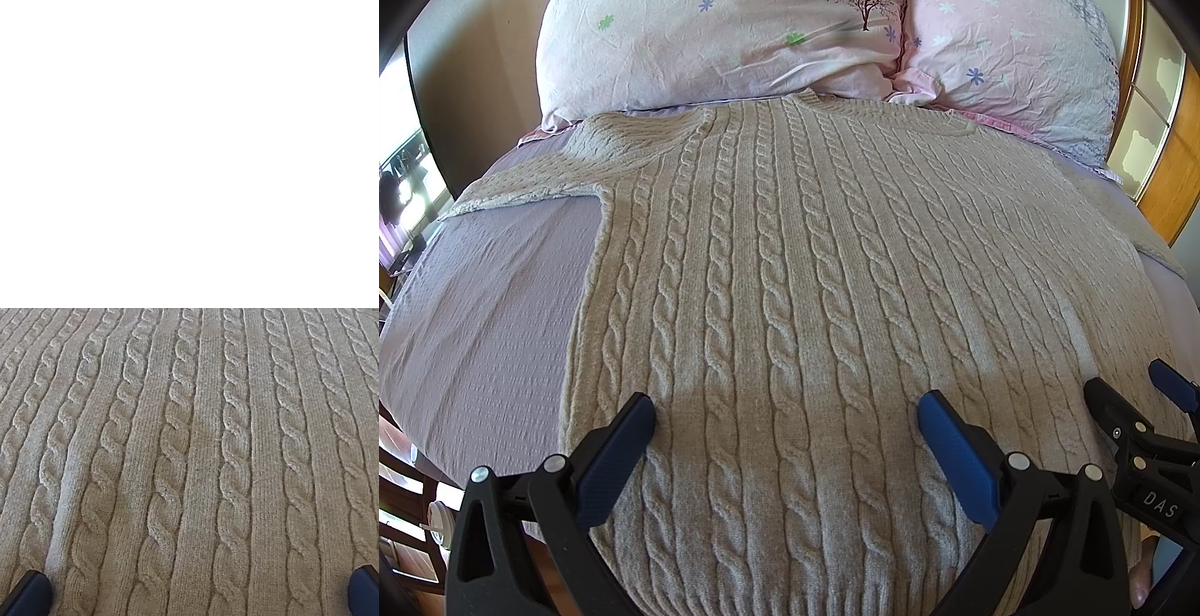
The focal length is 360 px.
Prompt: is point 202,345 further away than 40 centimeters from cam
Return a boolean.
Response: False

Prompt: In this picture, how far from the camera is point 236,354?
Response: ~16.3 centimeters

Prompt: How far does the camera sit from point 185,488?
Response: ~11.4 centimeters

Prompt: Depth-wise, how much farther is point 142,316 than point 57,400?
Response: ~4.9 centimeters

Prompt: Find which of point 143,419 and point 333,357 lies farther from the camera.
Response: Point 333,357

